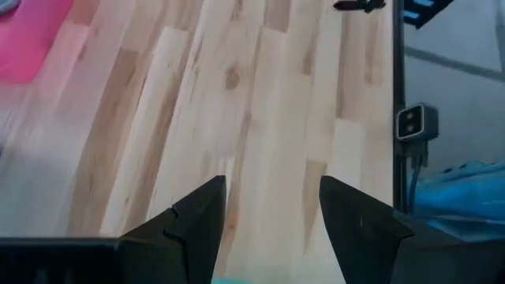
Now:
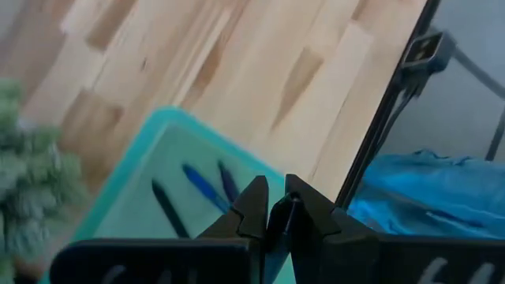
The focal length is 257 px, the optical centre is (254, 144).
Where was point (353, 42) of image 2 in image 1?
[346, 135]
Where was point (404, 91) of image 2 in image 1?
[410, 158]
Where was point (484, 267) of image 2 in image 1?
on the gripper
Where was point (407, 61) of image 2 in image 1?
[400, 135]
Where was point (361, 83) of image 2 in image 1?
[368, 167]
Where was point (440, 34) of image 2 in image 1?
[419, 106]
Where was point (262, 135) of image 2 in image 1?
[298, 256]
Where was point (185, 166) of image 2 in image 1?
out of view
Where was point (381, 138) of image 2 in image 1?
[409, 210]
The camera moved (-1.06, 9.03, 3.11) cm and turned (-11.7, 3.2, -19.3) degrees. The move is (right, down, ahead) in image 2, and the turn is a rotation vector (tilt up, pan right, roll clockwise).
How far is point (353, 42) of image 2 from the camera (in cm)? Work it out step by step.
Same point in image 1: (346, 135)
Lens distortion: small
With the camera's turn undone = (346, 135) rotated by (11.7, -3.2, 19.3) degrees = (338, 112)
Parallax in y = 112 − 42 = 70 px
Pixels from centre = 112 − 144 = -32 px
Depth = (focal length × move down − pixels from centre × move ahead) ÷ parallax = (257 × 9.03 − (-32) × 3.11) ÷ 70 = (2320.71 − (-99.52)) ÷ 70 = 2420.23 ÷ 70 = 34.6 cm
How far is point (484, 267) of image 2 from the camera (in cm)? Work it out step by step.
Same point in image 1: it moves with the camera, so can't triangulate
Depth by eye ≈ 3.7 cm
